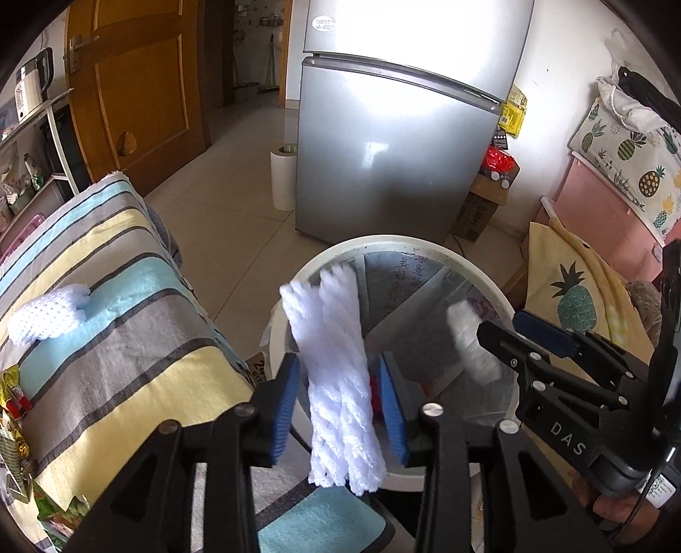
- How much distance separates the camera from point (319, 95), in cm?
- 49 cm
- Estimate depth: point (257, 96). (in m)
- 2.34 m
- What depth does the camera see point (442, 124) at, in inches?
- 18 in
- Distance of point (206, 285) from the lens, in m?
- 0.76 m
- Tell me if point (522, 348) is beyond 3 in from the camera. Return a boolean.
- true
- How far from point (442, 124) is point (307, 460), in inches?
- 25 in
